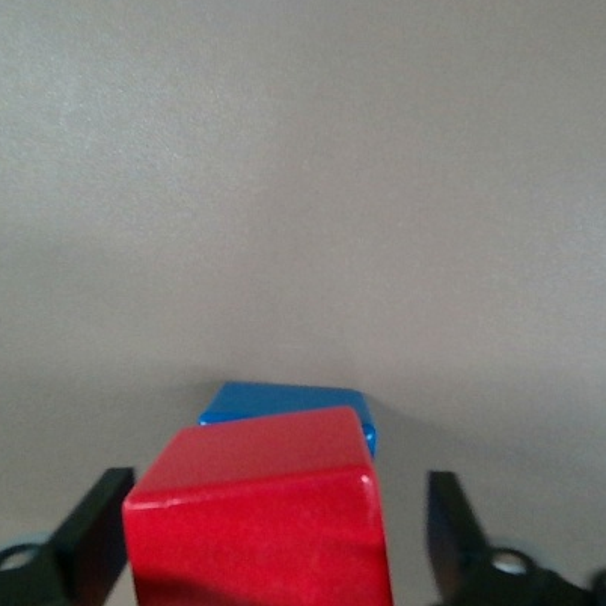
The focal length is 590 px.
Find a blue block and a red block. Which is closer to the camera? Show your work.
Blue block: at (241, 400), depth ≈ 18.8 cm
Red block: at (252, 520), depth ≈ 11.2 cm
Compare the depths: 11.2 < 18.8
Closer: red block
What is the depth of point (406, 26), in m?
0.206
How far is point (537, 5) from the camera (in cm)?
20.7
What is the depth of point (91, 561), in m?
0.123
